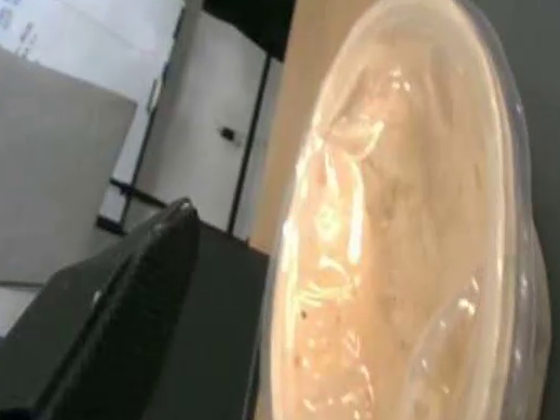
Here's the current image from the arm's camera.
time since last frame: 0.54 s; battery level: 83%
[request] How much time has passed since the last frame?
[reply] 0.54 s
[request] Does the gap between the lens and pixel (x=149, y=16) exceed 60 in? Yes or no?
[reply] yes
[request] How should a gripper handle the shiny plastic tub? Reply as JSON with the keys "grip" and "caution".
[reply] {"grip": "hold it gently by its sides or rim", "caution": "do not squeeze hard, as thin plastic can bend or crack"}
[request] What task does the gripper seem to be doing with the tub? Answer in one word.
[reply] Grasping
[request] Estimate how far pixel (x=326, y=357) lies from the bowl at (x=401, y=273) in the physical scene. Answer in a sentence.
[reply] From the bowl at (x=401, y=273) to pixel (x=326, y=357) it is 1.8 in.
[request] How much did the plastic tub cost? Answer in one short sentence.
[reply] The photo doesn't show what it cost.
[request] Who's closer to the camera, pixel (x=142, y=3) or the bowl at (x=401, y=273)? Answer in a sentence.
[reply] From the camera's viewpoint, the closer of pixel (x=142, y=3) and the bowl at (x=401, y=273) is the bowl at (x=401, y=273).
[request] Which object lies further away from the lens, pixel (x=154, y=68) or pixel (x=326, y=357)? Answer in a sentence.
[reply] Of pixel (x=154, y=68) and pixel (x=326, y=357), the one farther from the camera is pixel (x=154, y=68).
